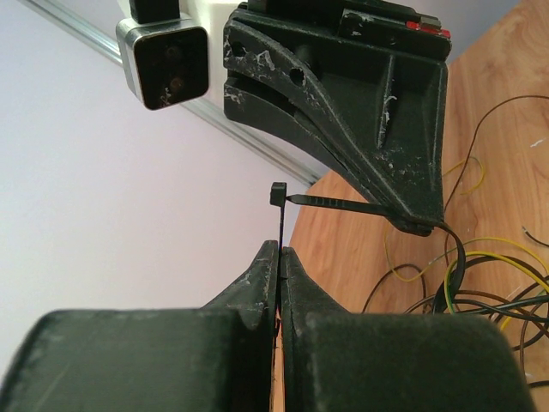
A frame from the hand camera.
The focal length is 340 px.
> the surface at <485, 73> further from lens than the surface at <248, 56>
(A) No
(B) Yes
B
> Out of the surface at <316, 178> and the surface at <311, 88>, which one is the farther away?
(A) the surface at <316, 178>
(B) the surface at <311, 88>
A
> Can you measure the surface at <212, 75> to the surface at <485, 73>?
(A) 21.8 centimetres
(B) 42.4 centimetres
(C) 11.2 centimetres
B
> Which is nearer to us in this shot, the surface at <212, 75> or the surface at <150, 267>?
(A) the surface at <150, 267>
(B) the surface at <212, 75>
B
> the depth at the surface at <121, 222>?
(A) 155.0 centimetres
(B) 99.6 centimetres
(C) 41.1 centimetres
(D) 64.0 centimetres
D
